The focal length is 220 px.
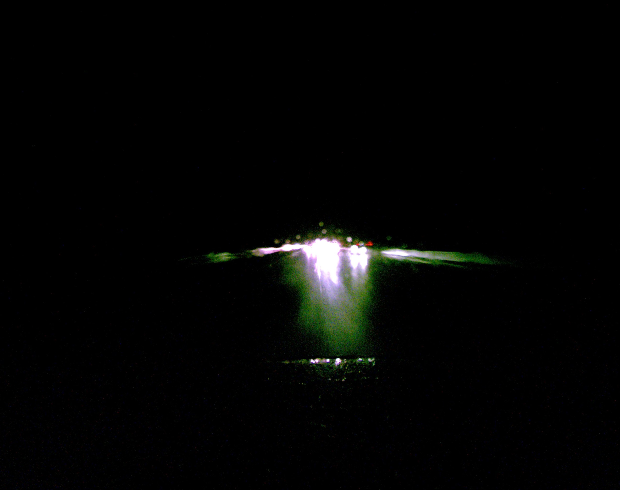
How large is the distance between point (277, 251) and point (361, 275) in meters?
28.0

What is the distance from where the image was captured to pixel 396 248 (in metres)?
25.8

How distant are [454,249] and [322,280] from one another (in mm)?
10865

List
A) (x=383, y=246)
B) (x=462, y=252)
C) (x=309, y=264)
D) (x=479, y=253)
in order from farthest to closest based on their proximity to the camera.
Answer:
(x=383, y=246)
(x=309, y=264)
(x=462, y=252)
(x=479, y=253)

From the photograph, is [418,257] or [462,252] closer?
[462,252]

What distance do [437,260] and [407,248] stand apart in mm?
6115

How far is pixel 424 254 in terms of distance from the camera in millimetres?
18526

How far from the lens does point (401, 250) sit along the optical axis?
23.5 m

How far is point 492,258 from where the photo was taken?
11299 mm

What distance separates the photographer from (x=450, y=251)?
15.3m

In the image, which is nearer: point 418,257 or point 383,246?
point 418,257

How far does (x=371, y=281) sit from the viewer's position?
374 inches

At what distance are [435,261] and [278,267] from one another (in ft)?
39.1

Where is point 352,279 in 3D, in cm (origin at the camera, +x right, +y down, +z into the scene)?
(191, 148, 1008)

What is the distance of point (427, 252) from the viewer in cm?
1803

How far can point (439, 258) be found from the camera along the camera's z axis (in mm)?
16341

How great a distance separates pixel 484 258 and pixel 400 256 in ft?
38.1

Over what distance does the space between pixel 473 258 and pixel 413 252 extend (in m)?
8.05

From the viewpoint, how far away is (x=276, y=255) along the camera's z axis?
106 ft

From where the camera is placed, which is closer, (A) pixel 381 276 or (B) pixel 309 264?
(A) pixel 381 276

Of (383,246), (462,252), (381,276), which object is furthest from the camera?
(383,246)

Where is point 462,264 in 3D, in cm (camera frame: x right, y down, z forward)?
(939, 107, 1350)

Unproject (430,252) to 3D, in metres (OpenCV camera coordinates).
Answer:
(9.73, 0.39, 17.71)
